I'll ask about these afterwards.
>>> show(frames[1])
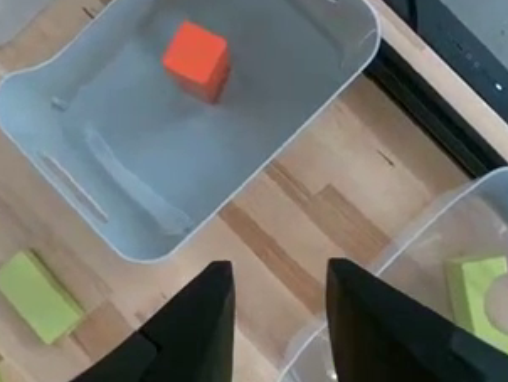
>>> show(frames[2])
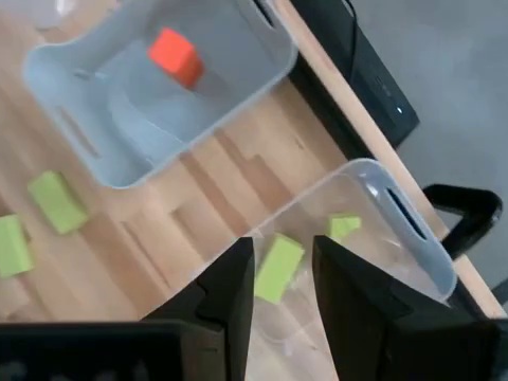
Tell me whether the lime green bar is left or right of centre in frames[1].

right

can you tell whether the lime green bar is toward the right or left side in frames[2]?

left

